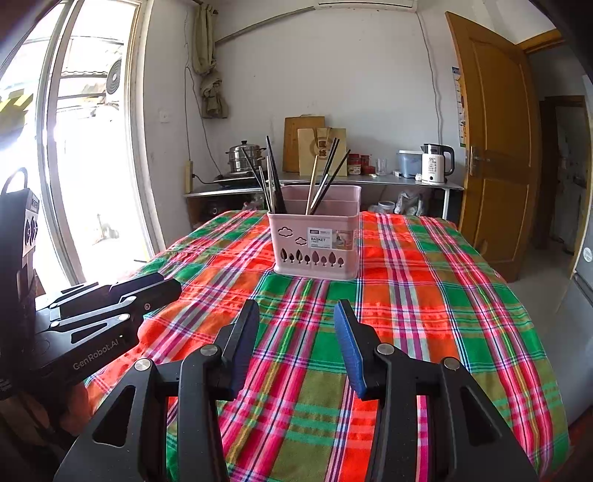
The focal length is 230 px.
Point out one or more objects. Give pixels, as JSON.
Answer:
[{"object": "large window", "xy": [85, 156]}]

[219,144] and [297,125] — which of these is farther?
[219,144]

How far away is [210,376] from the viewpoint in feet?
0.216

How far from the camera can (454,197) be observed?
3.710ft

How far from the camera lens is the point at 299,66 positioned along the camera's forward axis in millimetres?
1362

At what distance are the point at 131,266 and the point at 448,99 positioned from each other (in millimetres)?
3255

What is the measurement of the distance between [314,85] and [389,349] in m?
1.859

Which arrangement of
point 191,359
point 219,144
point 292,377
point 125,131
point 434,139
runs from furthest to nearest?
point 219,144 → point 434,139 → point 125,131 → point 292,377 → point 191,359

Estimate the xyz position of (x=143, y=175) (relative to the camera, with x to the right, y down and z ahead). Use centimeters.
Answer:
(-97.2, -47.5, 118.3)

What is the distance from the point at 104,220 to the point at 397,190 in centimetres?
410.9

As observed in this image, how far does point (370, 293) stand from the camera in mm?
330

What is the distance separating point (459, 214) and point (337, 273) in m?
1.288

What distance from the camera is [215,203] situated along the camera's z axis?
5.371 ft

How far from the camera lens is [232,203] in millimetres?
1588

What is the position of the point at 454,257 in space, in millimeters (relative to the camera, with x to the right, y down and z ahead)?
(340, 18, 398)

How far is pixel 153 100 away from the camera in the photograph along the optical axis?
3.394 ft

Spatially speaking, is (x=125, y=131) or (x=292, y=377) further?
(x=125, y=131)

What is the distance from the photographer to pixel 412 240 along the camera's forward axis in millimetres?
499
